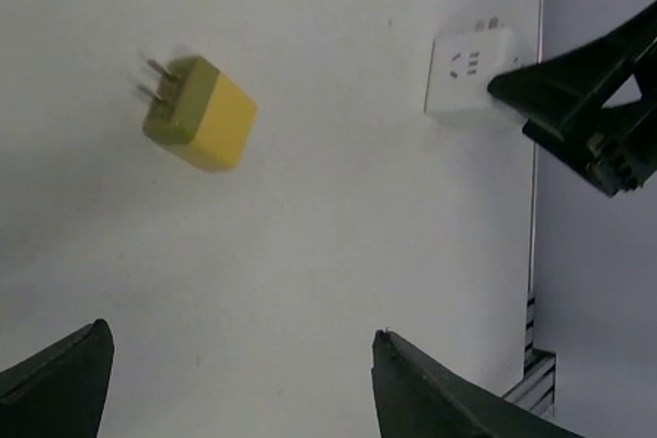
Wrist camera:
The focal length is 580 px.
In the photo, is the white socket adapter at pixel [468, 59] right or left of the yellow plug?
Options: right | left
right
The yellow plug narrower than 12 centimeters?
Options: Yes | No
Yes
To be at the yellow plug, must the white socket adapter go farther from the camera or closer to it?
Options: closer | farther
closer
